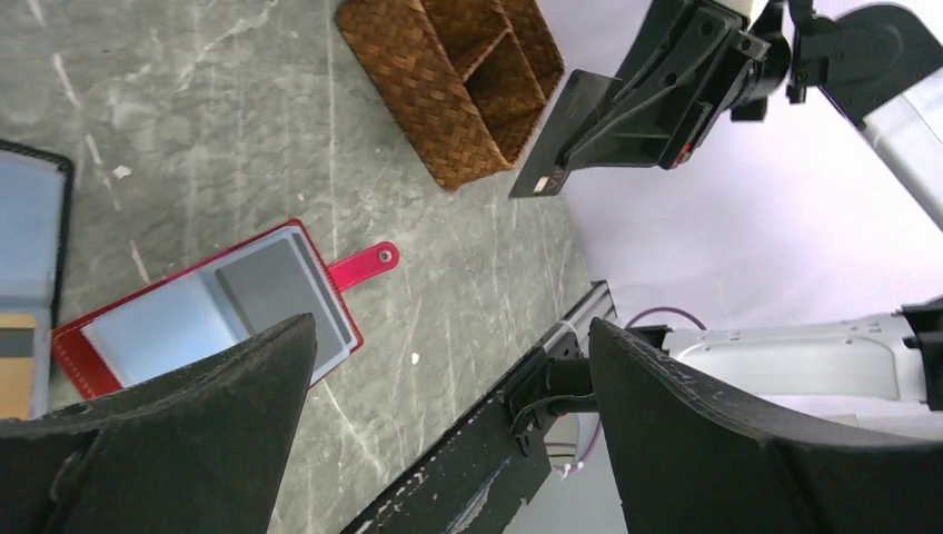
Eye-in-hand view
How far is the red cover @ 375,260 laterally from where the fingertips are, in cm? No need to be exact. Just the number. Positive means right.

-7

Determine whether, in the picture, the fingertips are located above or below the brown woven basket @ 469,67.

below

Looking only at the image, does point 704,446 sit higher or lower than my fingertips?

lower

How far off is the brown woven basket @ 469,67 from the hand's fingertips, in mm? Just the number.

349

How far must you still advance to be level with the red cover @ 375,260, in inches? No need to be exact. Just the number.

6

